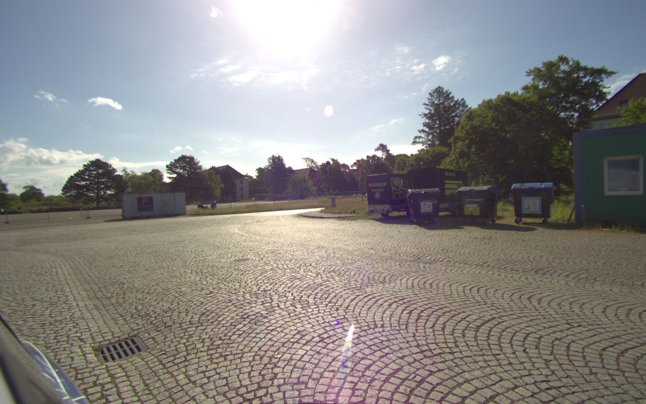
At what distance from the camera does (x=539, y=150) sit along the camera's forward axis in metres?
31.2

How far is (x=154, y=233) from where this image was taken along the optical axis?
50.8ft

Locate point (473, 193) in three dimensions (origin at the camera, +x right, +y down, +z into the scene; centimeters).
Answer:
(594, -28, 1282)

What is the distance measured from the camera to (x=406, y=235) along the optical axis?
1054 cm

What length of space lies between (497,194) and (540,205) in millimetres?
1392

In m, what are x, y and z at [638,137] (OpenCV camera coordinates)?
(9.43, -1.82, 9.89)

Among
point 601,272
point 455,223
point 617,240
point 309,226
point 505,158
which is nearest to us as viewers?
point 601,272

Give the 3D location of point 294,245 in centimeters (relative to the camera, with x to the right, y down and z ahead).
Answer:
(-67, 123, 948)

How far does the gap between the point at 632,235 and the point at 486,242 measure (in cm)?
342

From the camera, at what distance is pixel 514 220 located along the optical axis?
12.5 m

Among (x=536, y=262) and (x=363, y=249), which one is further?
(x=363, y=249)

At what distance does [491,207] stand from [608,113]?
58656 millimetres

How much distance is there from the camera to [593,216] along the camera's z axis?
1047cm

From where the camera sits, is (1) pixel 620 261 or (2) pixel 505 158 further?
(2) pixel 505 158

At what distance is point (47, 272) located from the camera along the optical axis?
7566 mm

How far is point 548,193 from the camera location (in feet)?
38.5

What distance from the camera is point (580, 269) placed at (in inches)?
225

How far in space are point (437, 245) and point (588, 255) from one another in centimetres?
298

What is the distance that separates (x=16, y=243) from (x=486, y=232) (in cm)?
1833

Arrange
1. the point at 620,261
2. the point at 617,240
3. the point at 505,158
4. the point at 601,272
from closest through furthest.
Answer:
the point at 601,272, the point at 620,261, the point at 617,240, the point at 505,158

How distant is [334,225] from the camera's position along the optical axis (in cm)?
1461

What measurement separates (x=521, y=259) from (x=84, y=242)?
14.6 metres
